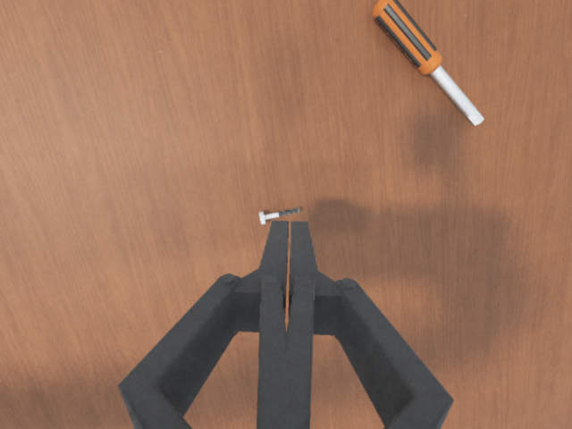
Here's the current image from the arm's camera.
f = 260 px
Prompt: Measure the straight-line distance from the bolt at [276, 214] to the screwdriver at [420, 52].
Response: The Euclidean distance from the bolt at [276, 214] to the screwdriver at [420, 52] measures 0.146 meters.

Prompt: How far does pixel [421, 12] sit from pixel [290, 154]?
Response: The direct distance between pixel [290, 154] and pixel [421, 12] works out to 0.132 meters.

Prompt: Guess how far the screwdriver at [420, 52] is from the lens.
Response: In this image, the depth of the screwdriver at [420, 52] is roughly 0.176 meters.

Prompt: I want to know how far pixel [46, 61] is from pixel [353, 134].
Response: The segment joining pixel [46, 61] and pixel [353, 134] has a length of 0.201 meters.

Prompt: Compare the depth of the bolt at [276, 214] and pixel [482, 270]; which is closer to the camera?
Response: When the bolt at [276, 214] and pixel [482, 270] are compared by distance to the camera, the closer is the bolt at [276, 214].

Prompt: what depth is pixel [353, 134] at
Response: The photo places pixel [353, 134] at a depth of 0.197 meters.

